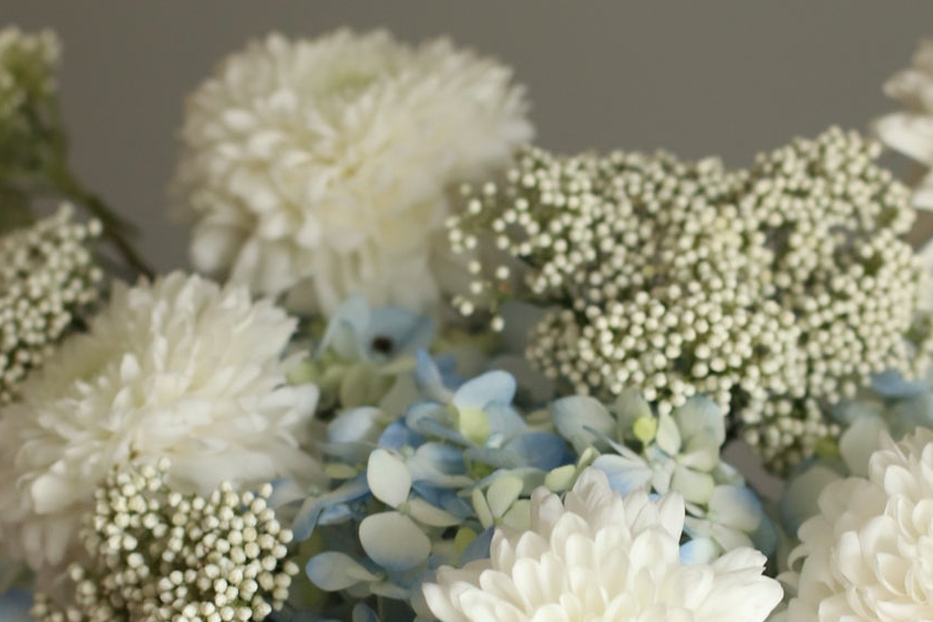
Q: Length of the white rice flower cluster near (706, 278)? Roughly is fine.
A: It comes to about 115 millimeters.
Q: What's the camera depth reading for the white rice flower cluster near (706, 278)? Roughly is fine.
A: I'd estimate 828 millimeters.
